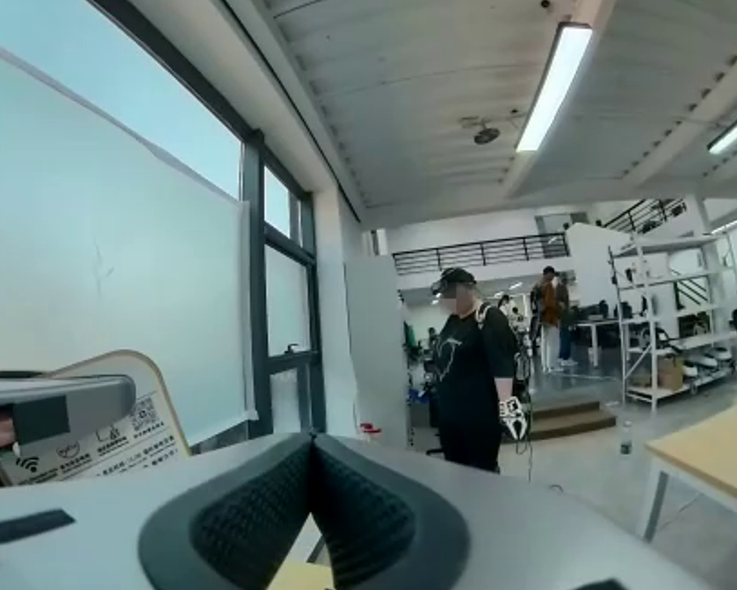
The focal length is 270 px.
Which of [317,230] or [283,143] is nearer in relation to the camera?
[283,143]

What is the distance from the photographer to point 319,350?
2175mm

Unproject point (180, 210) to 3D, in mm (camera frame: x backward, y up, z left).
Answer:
(-958, 369, 784)

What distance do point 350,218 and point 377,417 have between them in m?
2.00

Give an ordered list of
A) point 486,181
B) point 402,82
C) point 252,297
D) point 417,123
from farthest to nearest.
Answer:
point 486,181
point 417,123
point 402,82
point 252,297

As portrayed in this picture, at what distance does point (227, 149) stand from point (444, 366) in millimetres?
1799

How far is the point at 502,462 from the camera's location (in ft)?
6.50

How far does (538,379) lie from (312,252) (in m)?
3.54

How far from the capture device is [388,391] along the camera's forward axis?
2.05m

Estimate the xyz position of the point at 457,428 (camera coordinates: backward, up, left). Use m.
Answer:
(-1.470, -0.752, -0.526)

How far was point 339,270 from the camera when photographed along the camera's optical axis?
2.27m

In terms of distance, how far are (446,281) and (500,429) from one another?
0.88 m

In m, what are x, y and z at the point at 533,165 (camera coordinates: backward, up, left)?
(-2.511, 1.294, -1.703)

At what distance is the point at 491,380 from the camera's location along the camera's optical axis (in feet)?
4.55

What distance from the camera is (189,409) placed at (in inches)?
34.85

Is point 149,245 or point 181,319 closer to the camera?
point 149,245

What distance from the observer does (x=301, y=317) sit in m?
2.04

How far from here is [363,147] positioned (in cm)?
230.9

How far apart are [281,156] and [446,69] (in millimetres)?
1320

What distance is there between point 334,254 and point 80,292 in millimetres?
1889

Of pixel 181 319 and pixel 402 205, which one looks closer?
pixel 181 319

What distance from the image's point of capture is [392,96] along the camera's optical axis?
5.767ft

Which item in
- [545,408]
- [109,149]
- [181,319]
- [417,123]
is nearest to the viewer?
[109,149]
